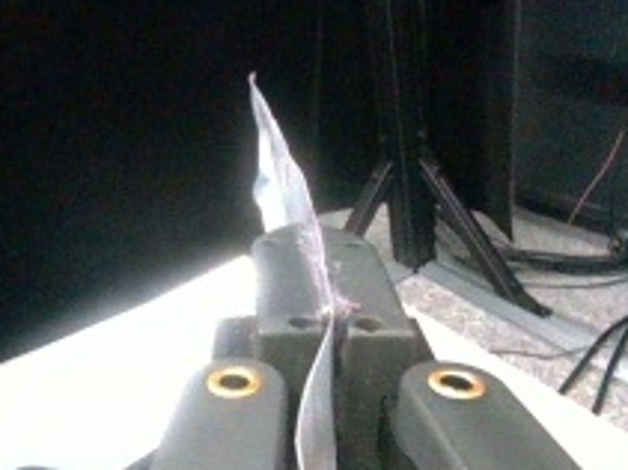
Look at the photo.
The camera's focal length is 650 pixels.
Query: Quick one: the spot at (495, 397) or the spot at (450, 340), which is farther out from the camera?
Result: the spot at (450, 340)
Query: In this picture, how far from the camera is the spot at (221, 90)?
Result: 1270 mm
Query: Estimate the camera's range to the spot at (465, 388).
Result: 75 mm
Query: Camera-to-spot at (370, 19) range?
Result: 1363 mm
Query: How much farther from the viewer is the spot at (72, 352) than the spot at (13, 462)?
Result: 101 mm
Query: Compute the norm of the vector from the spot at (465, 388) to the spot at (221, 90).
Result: 1249 mm
